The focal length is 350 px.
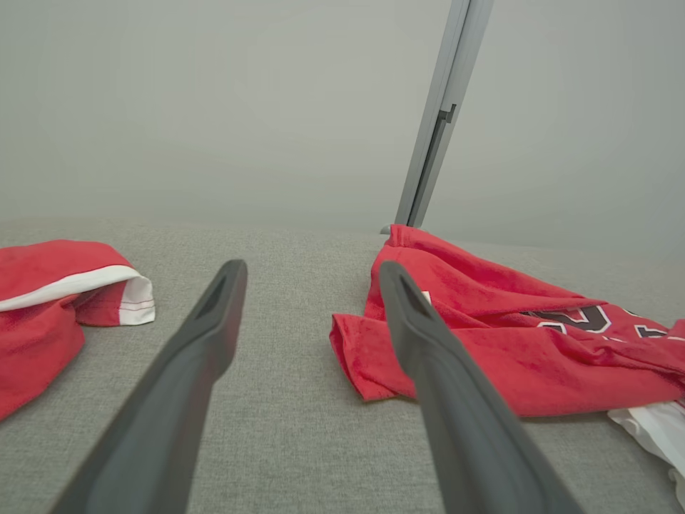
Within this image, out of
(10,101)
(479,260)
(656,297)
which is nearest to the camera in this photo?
(479,260)

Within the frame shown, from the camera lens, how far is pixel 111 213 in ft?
2.266

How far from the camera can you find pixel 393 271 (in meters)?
0.098

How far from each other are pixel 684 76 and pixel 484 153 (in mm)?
396

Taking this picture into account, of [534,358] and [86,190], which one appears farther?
[86,190]

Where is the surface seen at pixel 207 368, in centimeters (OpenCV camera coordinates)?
(-2.9, 2.4, 7.4)

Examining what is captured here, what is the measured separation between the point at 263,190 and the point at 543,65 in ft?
1.851

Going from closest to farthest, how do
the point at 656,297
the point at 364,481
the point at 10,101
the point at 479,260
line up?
the point at 364,481 < the point at 479,260 < the point at 656,297 < the point at 10,101

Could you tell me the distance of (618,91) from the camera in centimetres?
66.2

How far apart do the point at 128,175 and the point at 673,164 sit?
113.1cm

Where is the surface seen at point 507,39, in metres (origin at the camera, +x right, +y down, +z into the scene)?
(0.283, -0.373, 0.598)

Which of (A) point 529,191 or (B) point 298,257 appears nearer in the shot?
(B) point 298,257

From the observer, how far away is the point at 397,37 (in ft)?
1.901

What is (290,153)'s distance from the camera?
0.665m

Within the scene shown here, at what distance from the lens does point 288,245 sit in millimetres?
393

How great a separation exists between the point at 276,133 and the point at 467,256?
0.448 m

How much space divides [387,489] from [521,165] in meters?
0.707

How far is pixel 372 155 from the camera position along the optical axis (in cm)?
68.5

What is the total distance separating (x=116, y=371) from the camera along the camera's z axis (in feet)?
0.729

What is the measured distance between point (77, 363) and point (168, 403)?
0.722ft

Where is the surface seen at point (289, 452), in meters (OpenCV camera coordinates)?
(-0.031, 0.111, 0.199)

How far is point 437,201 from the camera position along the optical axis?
0.755 meters

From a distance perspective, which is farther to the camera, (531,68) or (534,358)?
(531,68)
